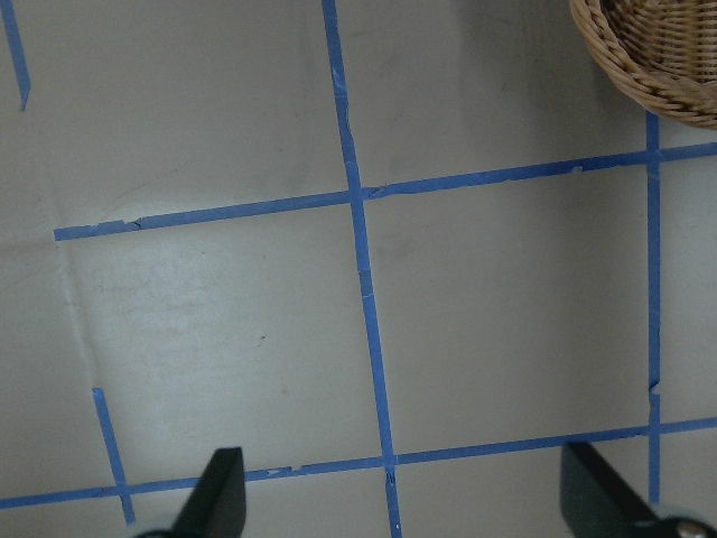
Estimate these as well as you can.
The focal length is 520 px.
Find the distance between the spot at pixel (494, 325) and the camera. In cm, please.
44.0 cm
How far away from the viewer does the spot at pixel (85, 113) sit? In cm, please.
40.4 cm
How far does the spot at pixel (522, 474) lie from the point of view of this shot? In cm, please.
47.1 cm
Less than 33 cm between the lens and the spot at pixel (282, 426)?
no
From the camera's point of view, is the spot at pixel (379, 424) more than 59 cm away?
no
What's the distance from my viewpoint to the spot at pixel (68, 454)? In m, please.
0.470 m
